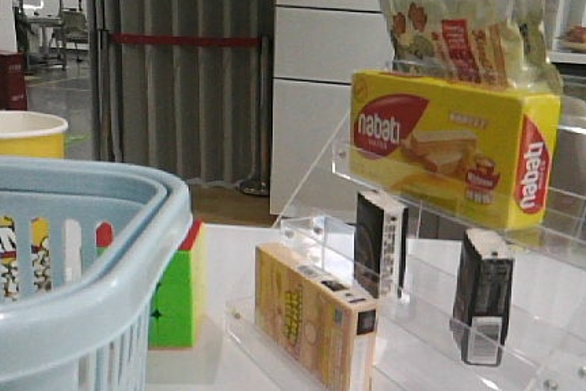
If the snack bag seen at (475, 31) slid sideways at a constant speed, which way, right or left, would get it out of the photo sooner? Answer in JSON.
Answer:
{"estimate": "right"}
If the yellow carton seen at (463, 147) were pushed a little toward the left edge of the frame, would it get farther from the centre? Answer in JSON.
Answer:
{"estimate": "no"}
